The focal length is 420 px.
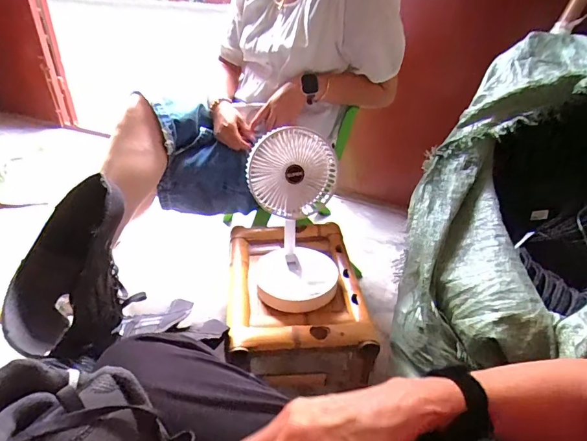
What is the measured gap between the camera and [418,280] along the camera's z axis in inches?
26.56

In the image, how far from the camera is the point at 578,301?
60.2cm

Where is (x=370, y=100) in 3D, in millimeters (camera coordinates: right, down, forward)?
(201, -310, 1096)

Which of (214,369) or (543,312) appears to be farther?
(543,312)

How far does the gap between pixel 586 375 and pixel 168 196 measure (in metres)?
0.911

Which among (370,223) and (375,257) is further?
(370,223)

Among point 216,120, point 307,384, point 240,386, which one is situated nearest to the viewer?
point 240,386

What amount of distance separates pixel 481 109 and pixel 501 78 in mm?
77

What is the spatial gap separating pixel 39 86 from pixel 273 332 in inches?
85.14

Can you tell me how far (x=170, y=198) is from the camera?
1.050 m

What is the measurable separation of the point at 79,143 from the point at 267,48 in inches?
50.78

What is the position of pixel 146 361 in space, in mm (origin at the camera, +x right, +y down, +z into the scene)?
(-138, 132, 394)

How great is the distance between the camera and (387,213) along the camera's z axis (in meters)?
1.608

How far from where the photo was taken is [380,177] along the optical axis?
153.0 centimetres

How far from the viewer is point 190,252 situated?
1.529m

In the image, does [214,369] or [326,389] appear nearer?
[214,369]

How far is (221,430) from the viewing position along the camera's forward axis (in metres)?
0.358

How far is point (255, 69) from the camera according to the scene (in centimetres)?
107.3

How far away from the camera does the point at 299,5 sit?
0.965 meters

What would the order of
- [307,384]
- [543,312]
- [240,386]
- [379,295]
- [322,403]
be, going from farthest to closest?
1. [379,295]
2. [307,384]
3. [543,312]
4. [240,386]
5. [322,403]

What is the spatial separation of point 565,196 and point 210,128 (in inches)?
30.23

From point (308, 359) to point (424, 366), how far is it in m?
0.205

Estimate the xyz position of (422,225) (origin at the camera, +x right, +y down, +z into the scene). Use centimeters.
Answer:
(21.4, 0.8, 69.8)
